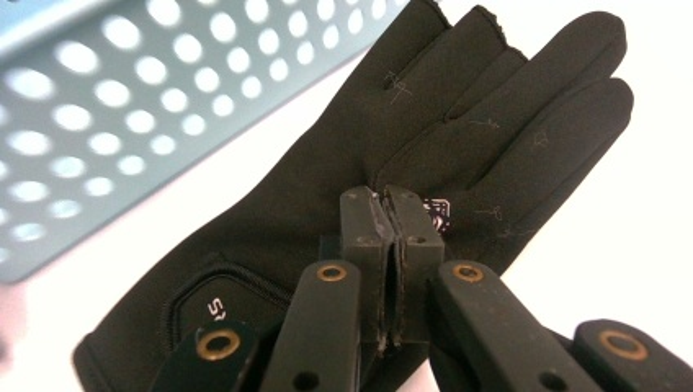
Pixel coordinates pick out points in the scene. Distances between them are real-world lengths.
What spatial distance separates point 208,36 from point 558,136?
0.424 ft

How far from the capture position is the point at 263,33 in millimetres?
140

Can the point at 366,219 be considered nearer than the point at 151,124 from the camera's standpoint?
Yes

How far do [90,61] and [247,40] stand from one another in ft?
0.175

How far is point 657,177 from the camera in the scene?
0.135 m

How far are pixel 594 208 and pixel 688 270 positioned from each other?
3.3 cm

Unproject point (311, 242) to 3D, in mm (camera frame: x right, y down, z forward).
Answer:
(-12, 17, 130)

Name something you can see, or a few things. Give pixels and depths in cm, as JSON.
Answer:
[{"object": "black glove", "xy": [458, 138], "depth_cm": 13.2}]

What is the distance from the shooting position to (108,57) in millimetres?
112

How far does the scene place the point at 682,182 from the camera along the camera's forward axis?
0.132 metres

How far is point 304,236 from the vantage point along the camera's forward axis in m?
0.131

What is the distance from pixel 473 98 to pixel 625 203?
6.9cm

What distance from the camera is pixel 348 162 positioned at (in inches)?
5.64

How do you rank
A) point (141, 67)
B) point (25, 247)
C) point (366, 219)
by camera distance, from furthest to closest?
1. point (25, 247)
2. point (141, 67)
3. point (366, 219)

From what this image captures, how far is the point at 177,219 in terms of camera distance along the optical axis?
0.156 meters

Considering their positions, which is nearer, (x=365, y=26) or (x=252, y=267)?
(x=252, y=267)

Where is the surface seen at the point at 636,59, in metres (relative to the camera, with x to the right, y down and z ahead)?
(0.133, -0.063, 0.160)

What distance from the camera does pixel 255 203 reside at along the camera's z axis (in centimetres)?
14.0
